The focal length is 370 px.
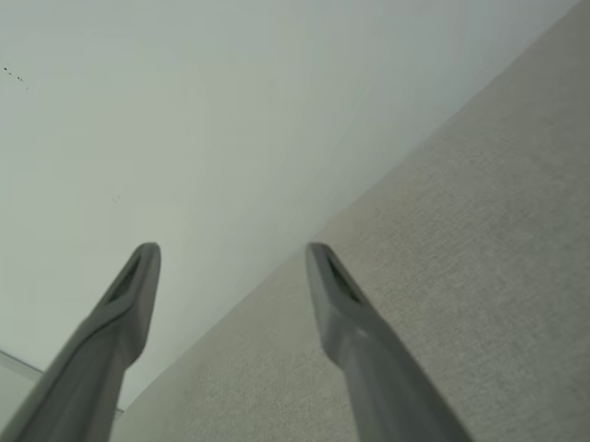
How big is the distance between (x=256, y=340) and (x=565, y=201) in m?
0.31

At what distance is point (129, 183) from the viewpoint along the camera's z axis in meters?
0.64

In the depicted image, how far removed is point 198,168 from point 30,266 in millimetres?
477

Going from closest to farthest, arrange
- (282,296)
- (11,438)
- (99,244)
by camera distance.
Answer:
(11,438) < (282,296) < (99,244)

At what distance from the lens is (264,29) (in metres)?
0.53

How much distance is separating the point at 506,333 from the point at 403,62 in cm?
44.3

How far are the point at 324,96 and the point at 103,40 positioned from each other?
0.35 metres

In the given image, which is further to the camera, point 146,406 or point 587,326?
point 146,406

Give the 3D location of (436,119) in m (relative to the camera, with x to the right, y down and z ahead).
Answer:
(0.209, -0.153, 0.601)

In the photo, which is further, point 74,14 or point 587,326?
point 74,14

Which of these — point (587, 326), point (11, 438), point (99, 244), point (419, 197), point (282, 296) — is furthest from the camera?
point (99, 244)

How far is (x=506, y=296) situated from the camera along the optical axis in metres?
0.24

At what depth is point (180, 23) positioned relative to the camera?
51.7 cm

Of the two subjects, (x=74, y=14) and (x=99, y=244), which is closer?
(x=74, y=14)

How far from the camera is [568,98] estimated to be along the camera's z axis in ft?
1.00

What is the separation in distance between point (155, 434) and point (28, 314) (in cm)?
58.2

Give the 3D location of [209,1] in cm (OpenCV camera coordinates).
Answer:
(-11.9, -30.8, 50.6)

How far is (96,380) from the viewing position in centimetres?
6.4

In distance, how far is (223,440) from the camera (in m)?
0.34

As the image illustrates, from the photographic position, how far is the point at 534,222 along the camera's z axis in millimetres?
256

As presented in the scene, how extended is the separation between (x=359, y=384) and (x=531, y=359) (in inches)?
6.85

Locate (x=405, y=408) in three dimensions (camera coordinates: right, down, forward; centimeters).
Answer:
(1.9, 3.2, 6.5)

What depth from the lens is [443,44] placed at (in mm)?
549
